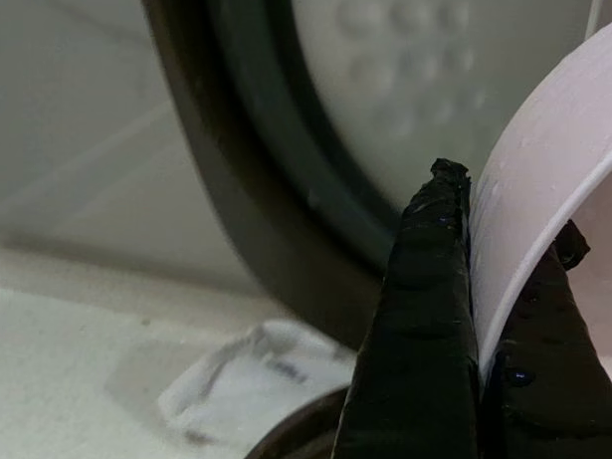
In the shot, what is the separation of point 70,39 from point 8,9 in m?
0.047

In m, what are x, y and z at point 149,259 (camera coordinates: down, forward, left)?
(0.023, 0.542, 0.121)

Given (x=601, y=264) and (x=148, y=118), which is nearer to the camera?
(x=601, y=264)

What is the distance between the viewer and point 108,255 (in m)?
0.555

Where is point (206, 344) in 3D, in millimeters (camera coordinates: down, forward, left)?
(89, 524, 75)

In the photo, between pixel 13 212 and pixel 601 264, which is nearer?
pixel 601 264

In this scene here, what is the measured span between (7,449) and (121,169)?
204 millimetres

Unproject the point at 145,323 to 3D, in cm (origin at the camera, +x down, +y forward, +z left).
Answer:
(7.5, 54.8, 12.6)

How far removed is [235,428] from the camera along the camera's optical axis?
1.408 feet

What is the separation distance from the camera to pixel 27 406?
481 millimetres

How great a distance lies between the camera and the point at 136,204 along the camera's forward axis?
522 mm

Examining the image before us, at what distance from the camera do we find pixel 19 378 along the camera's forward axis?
503 mm

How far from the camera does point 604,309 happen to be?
156mm

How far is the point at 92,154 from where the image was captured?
1.693ft

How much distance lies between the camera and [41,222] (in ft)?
1.851

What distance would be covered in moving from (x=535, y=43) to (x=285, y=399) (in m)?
0.276

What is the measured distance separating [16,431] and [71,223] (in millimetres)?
167

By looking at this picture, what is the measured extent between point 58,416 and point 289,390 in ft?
0.521

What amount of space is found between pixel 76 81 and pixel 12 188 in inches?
4.77

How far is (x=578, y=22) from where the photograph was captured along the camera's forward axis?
1.101 ft
